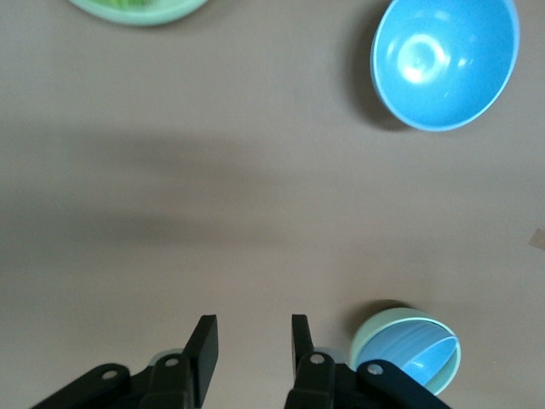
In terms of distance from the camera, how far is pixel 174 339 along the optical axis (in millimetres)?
422

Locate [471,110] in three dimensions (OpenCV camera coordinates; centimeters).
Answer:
(19.6, -9.8, 32.7)

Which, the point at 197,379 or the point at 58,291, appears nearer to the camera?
the point at 197,379

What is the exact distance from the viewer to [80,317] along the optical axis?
403mm

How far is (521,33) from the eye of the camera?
34.5 centimetres

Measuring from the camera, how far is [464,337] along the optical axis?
454 mm

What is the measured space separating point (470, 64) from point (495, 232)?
8.20 inches

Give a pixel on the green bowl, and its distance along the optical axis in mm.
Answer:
(365, 333), 393 mm

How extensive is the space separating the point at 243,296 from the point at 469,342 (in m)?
0.324

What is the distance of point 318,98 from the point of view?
348 millimetres

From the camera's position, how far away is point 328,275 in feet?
1.352

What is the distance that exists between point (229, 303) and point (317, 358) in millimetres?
313

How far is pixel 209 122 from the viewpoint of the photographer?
347mm

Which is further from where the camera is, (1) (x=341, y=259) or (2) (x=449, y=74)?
(1) (x=341, y=259)

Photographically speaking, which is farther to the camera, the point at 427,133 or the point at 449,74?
the point at 427,133

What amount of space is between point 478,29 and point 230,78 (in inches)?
9.75

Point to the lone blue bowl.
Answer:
(444,60)

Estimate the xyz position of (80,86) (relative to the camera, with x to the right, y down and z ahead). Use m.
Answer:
(-0.194, -0.121, 0.326)

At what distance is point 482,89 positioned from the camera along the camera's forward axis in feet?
1.070
